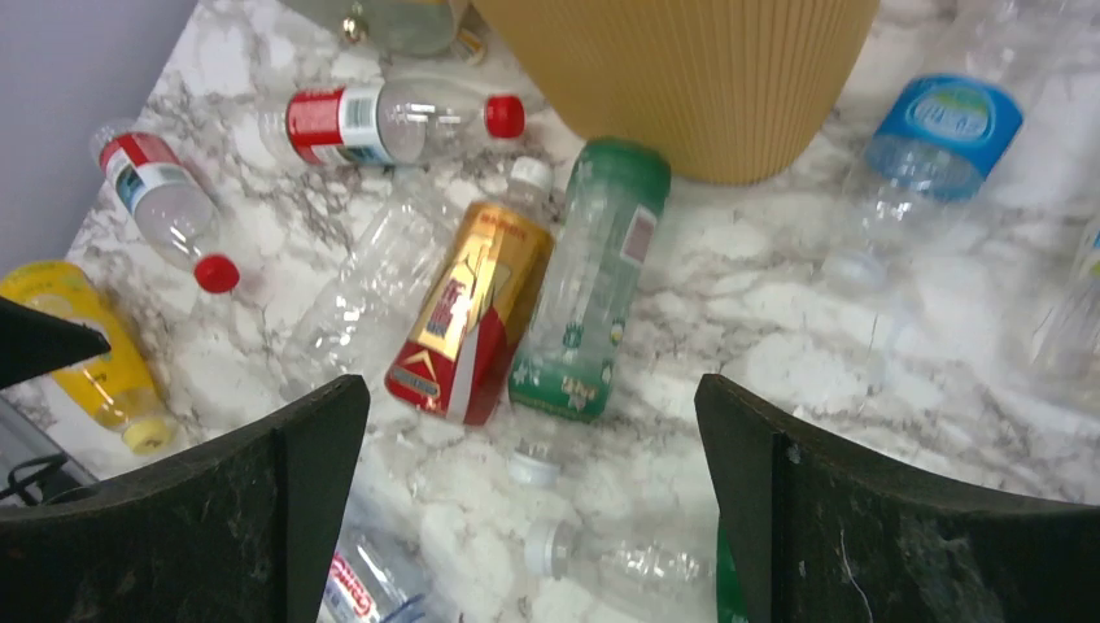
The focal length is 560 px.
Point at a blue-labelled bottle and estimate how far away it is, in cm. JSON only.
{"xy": [952, 122], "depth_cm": 28.7}
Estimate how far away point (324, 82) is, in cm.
53.2
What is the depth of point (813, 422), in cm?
33.3
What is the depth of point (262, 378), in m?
0.478
